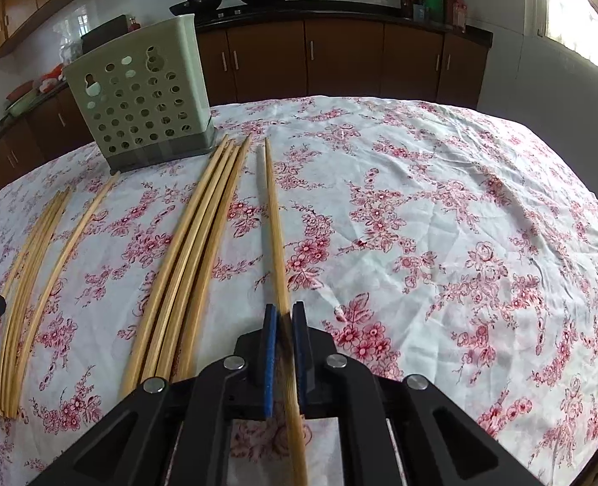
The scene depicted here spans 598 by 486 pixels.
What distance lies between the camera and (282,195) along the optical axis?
0.620 ft

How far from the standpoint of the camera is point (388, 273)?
143 mm

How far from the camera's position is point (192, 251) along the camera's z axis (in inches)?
5.96

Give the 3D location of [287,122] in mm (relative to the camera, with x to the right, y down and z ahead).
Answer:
(-12, -136, 274)

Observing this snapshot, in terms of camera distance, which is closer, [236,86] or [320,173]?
[320,173]

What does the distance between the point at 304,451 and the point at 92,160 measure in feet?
1.307

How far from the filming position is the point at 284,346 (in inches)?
4.53

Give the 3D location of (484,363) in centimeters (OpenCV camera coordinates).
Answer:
(10.1, 6.4, 10.3)

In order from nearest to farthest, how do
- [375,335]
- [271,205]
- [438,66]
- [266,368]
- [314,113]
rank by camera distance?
[266,368], [375,335], [271,205], [314,113], [438,66]

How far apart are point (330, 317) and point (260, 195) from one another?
106 mm

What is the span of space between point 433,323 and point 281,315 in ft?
0.266

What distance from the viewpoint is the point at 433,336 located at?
11.7cm

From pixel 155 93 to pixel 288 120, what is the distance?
0.151m

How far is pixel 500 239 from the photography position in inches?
6.12

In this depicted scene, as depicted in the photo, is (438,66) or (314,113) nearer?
(314,113)

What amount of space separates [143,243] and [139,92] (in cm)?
14.0

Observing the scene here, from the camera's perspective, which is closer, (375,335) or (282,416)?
(282,416)

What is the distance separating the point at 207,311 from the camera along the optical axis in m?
0.131

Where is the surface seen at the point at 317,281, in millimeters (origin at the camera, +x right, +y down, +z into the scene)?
(10, 21, 141)

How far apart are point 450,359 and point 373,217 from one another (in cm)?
10.4

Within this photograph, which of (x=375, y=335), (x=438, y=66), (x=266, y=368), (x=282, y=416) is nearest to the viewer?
(x=266, y=368)

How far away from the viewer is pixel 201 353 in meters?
0.116

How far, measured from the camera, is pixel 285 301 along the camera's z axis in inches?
5.18
